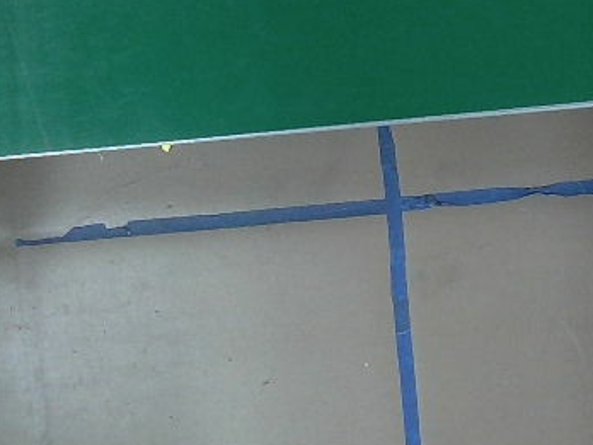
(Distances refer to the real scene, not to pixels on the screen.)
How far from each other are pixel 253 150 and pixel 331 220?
6.9cm

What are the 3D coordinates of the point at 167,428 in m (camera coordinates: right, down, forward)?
(-0.086, 0.138, 0.540)

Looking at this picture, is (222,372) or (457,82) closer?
(457,82)

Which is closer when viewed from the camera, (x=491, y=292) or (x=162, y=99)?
(x=162, y=99)

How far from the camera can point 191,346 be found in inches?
21.05

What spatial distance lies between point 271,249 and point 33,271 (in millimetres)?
160

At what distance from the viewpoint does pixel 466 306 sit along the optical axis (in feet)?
1.709

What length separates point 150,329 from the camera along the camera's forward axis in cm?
53.6

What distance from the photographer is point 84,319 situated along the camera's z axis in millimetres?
538

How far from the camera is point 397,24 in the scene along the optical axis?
0.437 metres

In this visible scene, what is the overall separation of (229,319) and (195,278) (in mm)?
36

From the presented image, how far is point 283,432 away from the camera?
53.5 cm

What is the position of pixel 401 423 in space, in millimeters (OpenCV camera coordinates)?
(70, 135, 529)

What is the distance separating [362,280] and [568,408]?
162 mm

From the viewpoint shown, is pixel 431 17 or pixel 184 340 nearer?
pixel 431 17

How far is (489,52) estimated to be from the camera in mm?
434

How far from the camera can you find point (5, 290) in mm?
540

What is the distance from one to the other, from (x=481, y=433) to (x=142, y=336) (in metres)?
0.236

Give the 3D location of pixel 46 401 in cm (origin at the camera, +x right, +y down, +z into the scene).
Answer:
(-16.7, 12.0, 54.4)

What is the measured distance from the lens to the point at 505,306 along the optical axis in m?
0.519

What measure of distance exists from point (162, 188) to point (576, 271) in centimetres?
28.0
